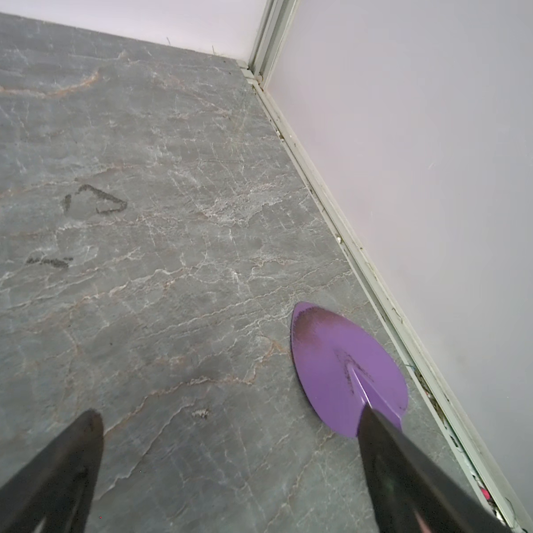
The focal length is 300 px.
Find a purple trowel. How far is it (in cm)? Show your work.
Pixel: (344, 364)
Opposite edges: (303, 388), (383, 348)
Span in pixels = sqrt((383 - 303)^2 + (388 - 348)^2) = 89 px
True span ≈ 6.8 cm
Depth = focal length * true span / span in pixels = 300 * 6.8 / 89 = 22.9 cm
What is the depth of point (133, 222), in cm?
25.4
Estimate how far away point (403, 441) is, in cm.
7.5
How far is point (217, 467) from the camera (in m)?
0.18
